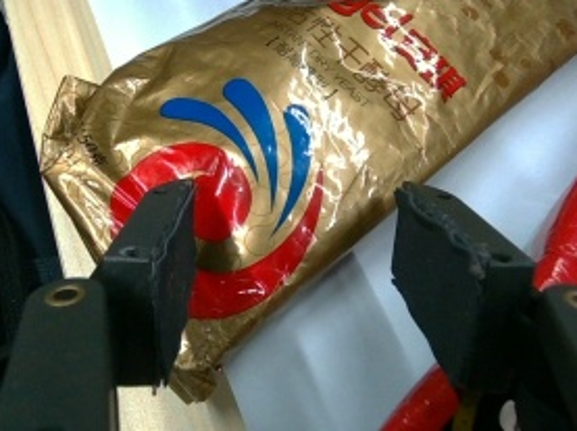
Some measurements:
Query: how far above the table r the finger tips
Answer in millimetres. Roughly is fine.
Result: Approx. 20 millimetres
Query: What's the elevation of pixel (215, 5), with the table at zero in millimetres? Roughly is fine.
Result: Approx. 0 millimetres
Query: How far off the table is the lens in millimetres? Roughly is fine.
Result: Approx. 122 millimetres
